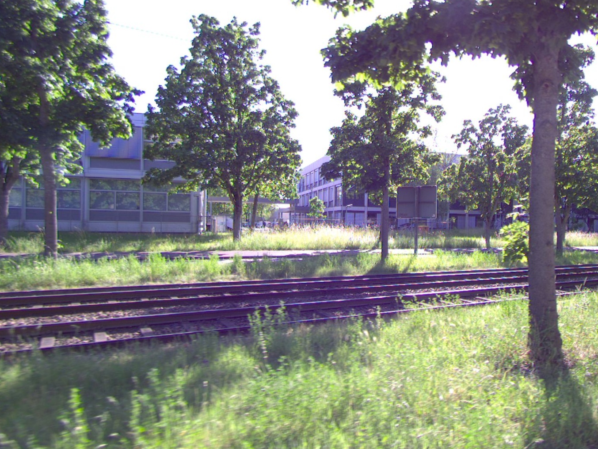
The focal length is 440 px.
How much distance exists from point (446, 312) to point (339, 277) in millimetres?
7370

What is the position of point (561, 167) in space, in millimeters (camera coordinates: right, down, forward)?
(12864, -2689, 20240)

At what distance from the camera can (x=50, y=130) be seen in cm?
1162

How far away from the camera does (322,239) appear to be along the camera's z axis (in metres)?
30.0

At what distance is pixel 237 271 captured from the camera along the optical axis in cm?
1344

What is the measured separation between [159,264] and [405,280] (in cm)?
690

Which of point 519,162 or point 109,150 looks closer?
point 519,162

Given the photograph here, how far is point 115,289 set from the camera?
10.4 metres

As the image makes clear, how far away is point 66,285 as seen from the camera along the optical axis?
10.7m

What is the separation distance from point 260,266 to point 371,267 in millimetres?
3989

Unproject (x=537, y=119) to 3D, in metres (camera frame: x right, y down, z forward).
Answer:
(2.53, -1.07, 4.41)

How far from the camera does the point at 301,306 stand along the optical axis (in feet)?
29.5

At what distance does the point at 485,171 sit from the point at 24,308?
40327 millimetres

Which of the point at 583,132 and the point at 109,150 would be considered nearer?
the point at 583,132

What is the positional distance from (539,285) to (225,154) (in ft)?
73.3

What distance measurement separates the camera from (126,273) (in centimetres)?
1213

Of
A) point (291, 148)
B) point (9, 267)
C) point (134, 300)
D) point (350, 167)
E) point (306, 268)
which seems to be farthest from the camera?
point (291, 148)

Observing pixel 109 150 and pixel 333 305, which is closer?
pixel 333 305

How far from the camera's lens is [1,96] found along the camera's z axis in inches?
453

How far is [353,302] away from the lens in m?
9.58

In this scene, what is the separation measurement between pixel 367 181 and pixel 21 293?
38.6ft

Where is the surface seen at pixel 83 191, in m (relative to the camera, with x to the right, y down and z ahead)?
(-16.86, -2.49, 36.11)

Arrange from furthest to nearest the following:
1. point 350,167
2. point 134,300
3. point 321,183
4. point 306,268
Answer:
1. point 321,183
2. point 350,167
3. point 306,268
4. point 134,300
